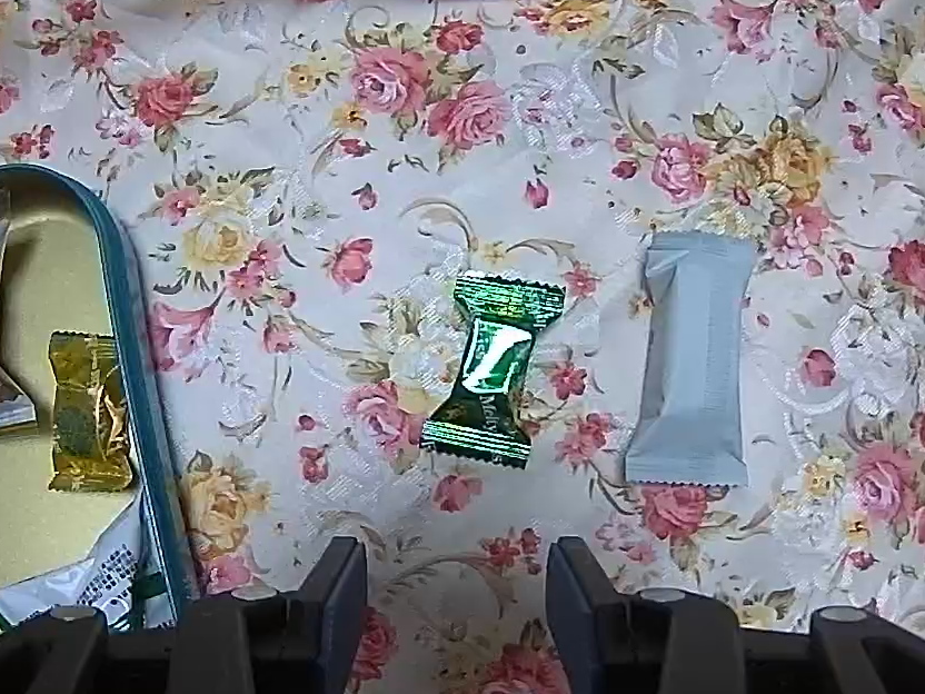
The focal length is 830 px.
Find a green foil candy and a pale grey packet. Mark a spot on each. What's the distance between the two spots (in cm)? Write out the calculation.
Green foil candy: at (477, 424), depth: about 25.5 cm
Pale grey packet: at (686, 438), depth: about 24.8 cm
Gap across the image: about 6.4 cm
Depth gap = 25.5 - 24.8 = 0.7 cm
Total distance = sqrt(gap across the image^2 + depth gap^2) = sqrt(6.4^2 + 0.7^2) = 6.4 cm
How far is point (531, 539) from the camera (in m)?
0.257
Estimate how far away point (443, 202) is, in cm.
27.4
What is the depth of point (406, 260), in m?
0.271
